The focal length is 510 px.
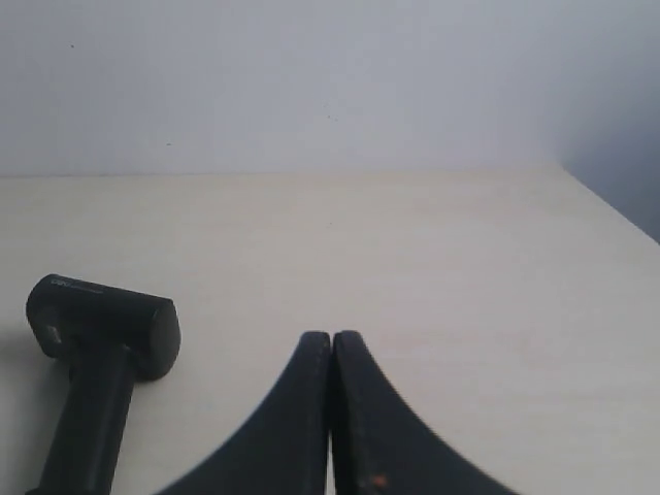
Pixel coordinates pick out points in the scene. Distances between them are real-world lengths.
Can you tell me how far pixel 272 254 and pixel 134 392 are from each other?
0.201 m

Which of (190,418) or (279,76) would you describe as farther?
(279,76)

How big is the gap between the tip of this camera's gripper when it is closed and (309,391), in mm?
33

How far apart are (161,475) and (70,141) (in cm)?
47.9

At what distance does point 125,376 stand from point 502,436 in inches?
9.94

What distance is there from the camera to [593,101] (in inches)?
27.70

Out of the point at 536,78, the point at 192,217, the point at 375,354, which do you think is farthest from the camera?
the point at 536,78

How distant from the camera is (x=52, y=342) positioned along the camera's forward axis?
1.194ft

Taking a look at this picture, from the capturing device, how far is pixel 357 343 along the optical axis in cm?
10.7

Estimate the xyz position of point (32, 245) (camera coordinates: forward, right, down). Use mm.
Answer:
(522, -301, 18)

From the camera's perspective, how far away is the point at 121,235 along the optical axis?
544 mm

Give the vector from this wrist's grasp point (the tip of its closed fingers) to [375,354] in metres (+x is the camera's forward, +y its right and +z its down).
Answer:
(0.284, 0.036, 0.066)

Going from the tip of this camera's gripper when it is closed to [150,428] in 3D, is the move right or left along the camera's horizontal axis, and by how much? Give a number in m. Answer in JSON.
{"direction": "left", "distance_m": 0.119}

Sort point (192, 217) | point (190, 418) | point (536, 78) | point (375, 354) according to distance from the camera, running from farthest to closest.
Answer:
point (536, 78), point (192, 217), point (375, 354), point (190, 418)

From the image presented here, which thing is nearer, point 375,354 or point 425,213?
point 375,354

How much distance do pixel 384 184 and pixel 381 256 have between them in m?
0.177

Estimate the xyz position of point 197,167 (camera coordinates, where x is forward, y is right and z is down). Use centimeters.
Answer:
(68.5, -17.6, -8.2)

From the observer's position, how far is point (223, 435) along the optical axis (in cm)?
33.5

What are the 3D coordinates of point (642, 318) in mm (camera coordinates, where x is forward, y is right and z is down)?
(459, 281, 80)

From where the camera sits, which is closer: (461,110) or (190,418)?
(190,418)

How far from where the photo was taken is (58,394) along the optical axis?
0.360 metres

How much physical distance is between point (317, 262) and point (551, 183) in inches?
15.19

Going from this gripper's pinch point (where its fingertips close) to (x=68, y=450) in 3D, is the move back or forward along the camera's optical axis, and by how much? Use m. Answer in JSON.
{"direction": "forward", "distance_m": 0.165}

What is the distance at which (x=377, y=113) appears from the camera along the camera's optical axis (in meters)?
0.675

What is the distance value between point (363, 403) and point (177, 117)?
617 mm

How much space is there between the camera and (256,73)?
626mm

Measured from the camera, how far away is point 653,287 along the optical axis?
0.502m
